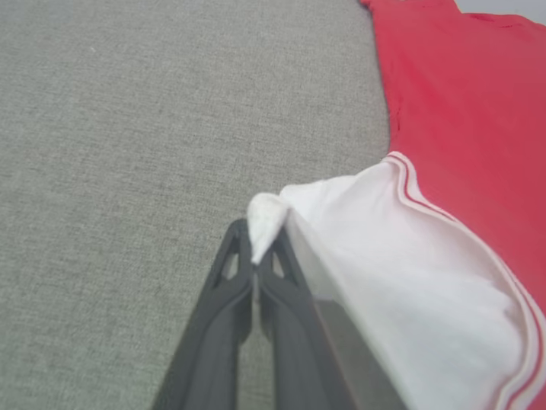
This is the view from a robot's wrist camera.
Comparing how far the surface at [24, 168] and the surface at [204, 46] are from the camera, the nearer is the surface at [24, 168].
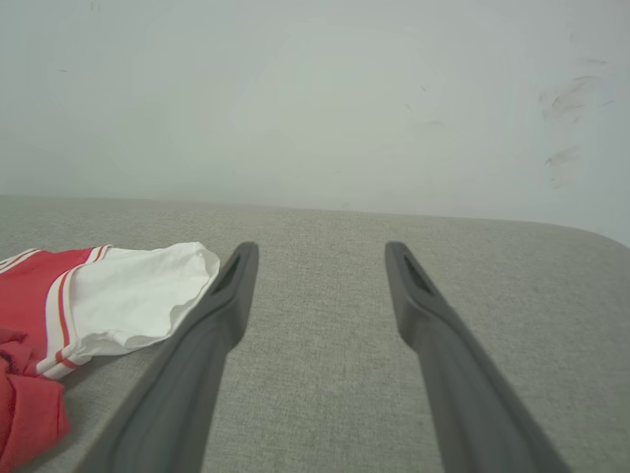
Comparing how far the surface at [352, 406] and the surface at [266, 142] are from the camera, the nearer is the surface at [352, 406].
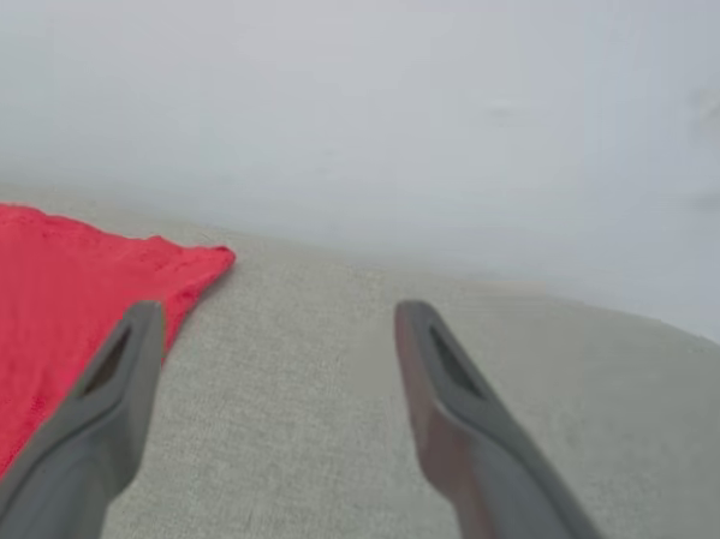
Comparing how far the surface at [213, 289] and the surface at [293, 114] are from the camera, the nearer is the surface at [213, 289].
